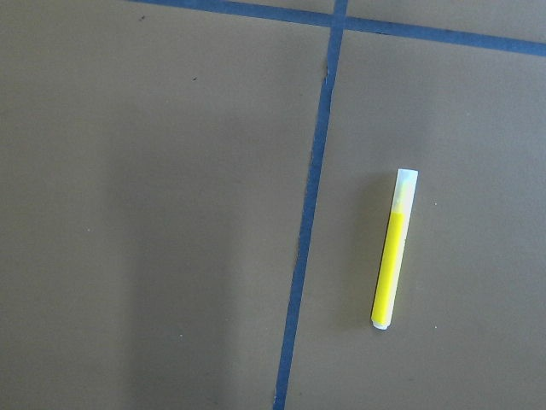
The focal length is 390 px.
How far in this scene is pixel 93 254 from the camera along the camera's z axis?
1.128ft

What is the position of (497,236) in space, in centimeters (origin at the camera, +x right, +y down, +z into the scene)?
(18.6, 2.7, 32.8)

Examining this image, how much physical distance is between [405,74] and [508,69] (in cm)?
8.2

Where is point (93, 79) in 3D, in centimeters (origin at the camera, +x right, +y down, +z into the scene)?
(-15.2, -10.4, 33.1)

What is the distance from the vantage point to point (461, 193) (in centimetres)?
32.6

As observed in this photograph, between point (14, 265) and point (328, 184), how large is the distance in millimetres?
283

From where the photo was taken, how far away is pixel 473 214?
327 millimetres

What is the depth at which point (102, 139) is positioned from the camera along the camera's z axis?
33.5cm

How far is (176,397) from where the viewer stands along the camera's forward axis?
1.154 feet

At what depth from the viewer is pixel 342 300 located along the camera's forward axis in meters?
0.338

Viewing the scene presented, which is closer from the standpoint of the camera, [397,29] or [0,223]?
[397,29]

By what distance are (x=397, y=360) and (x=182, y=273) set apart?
0.200 metres

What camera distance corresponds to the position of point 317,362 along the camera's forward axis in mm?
344

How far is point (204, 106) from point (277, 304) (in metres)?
0.179

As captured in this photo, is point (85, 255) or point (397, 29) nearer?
point (397, 29)

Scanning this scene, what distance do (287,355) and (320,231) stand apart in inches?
4.46

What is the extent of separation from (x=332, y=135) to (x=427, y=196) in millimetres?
94

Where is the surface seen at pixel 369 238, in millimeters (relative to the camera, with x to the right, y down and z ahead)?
(81, 30, 333)

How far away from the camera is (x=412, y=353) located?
0.339m

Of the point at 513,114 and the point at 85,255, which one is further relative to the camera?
the point at 85,255

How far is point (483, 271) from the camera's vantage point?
1.085 ft
